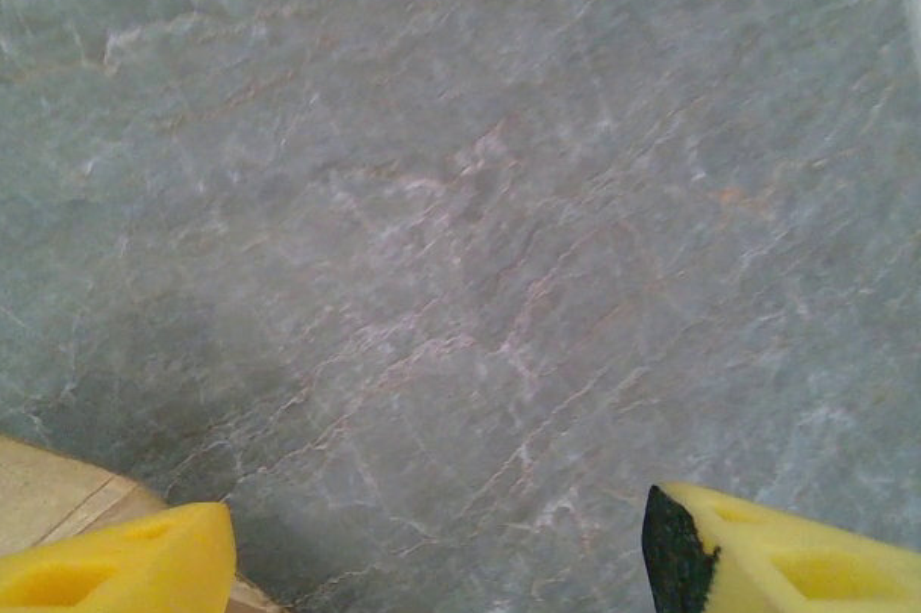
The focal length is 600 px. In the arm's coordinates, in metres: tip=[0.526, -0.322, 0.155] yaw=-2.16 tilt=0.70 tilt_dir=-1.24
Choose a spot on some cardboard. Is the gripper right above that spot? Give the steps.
Cardboard: at (53, 503)
Going straight down, the gripper lands at: (274, 422)
Offset right in the image ≈ -0.057 m
Offset up in the image ≈ -0.002 m
Image right, in the arm's axes = (cos(yaw), sin(yaw)) = (cos(-2.16), sin(-2.16)) = (-0.556, -0.831)
Image up, in the arm's axes = (-sin(yaw), cos(yaw)) = (0.831, -0.556)
Move = offset right × image right + offset up × image up = -0.057 × (-0.556, -0.831) + (-0.002) × (0.831, -0.556) = (0.030, 0.048) m
Goal = tip + move = (0.526, -0.322) + (0.030, 0.048) = (0.556, -0.274) m
Distance to move = √(0.030² + 0.048²) = 0.057 m
Lined up (within 0.02 m)? 0.057 ≥ 0.02, so no
